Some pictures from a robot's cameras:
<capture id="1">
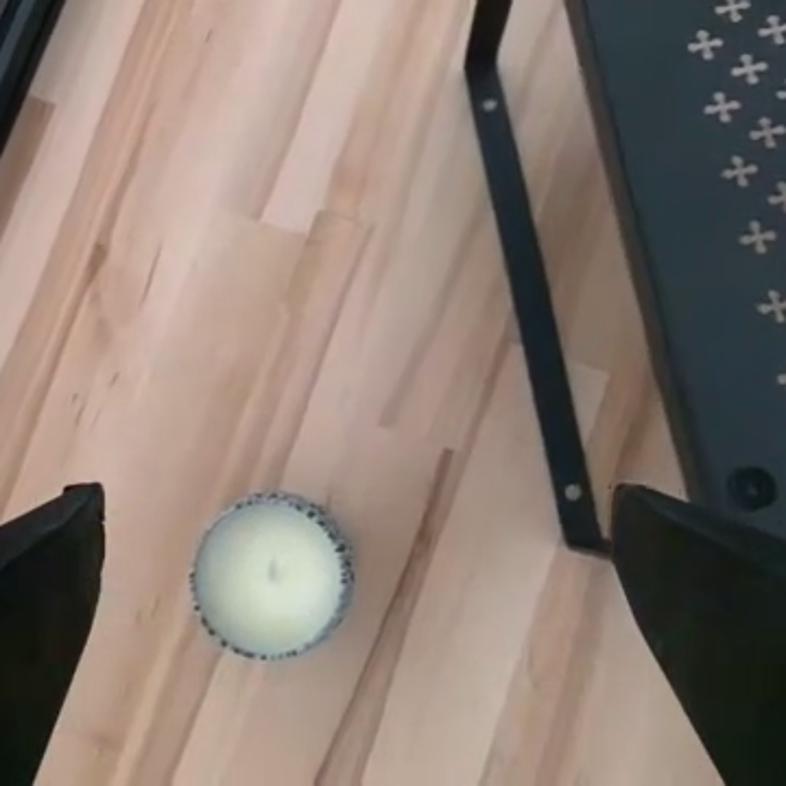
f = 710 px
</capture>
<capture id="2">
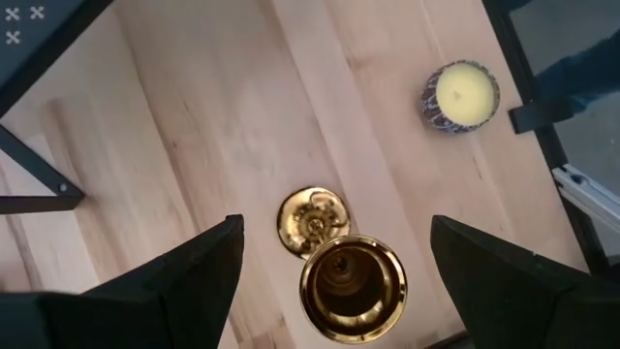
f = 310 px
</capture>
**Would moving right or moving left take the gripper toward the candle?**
right

